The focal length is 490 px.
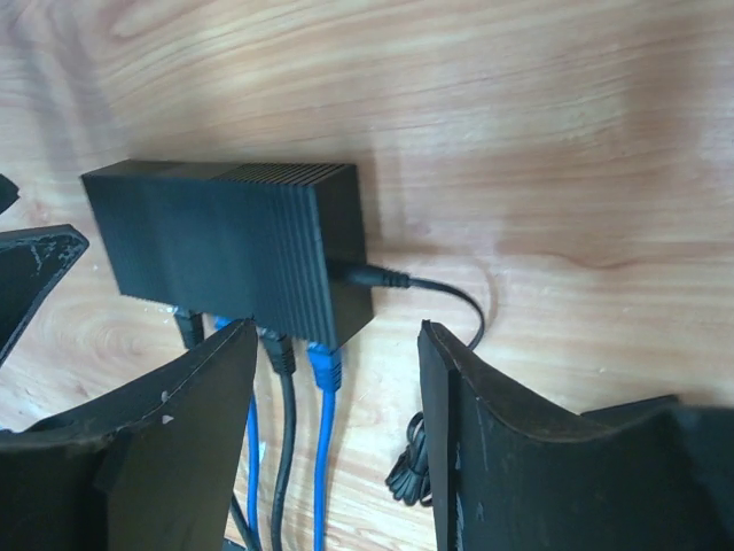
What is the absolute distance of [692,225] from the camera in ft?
0.452

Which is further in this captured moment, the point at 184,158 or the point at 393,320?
the point at 184,158

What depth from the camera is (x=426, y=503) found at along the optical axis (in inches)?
9.37

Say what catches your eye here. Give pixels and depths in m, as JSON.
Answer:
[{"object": "black plug", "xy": [280, 350], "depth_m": 0.226}, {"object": "blue plug", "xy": [325, 365], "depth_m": 0.212}, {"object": "power lead", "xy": [408, 281], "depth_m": 0.182}, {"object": "switch", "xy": [237, 246], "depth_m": 0.193}]

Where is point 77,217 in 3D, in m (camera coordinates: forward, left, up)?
(0.298, 0.180, 0.036)

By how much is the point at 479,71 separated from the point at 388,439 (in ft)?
0.552

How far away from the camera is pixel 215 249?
7.89 inches

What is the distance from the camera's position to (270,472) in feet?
1.018

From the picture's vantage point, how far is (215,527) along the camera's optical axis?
0.337 ft

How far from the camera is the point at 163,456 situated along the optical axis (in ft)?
0.251

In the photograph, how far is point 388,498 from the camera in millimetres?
259

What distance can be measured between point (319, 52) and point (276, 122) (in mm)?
34

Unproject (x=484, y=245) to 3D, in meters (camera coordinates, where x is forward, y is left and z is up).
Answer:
(0.171, -0.040, 0.011)

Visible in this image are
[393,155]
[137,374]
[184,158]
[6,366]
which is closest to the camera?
[393,155]

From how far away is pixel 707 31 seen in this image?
0.390ft

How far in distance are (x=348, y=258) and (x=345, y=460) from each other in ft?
0.431

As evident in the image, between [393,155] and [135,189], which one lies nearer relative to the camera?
[393,155]
